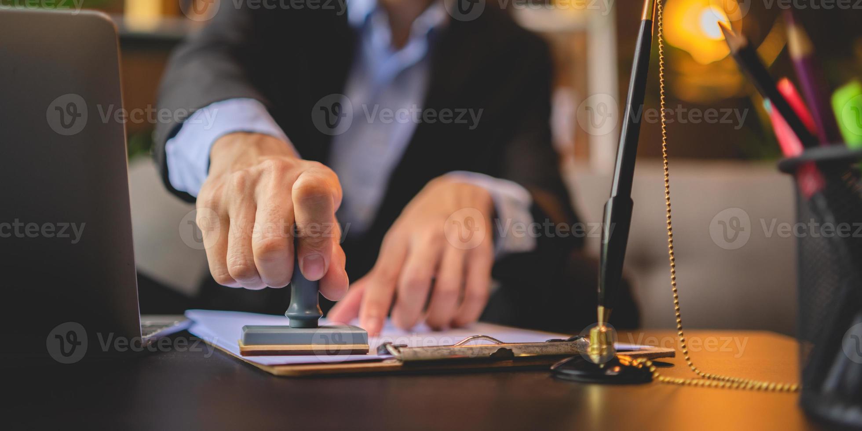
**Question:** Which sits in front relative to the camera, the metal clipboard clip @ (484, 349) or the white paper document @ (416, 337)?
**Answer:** the metal clipboard clip

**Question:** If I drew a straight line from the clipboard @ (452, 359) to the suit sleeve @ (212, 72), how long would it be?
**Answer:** approximately 35.8 centimetres

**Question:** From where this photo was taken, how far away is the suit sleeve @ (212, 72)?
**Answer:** approximately 66.9 centimetres

